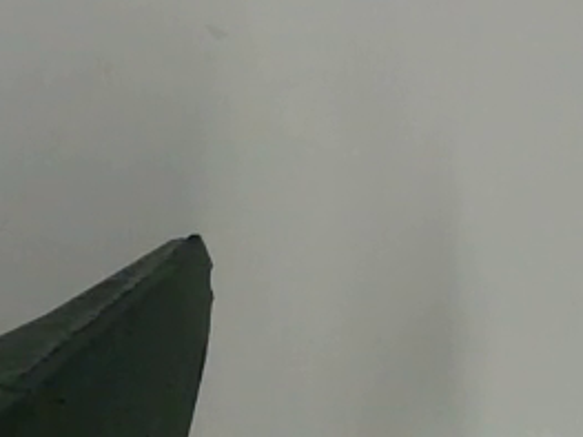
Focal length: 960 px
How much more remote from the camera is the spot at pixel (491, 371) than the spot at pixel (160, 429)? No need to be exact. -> 148 mm
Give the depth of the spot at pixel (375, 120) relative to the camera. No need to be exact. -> 284 mm
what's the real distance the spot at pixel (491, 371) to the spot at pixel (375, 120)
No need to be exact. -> 81 mm
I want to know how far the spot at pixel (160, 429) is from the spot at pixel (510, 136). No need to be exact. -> 200 mm
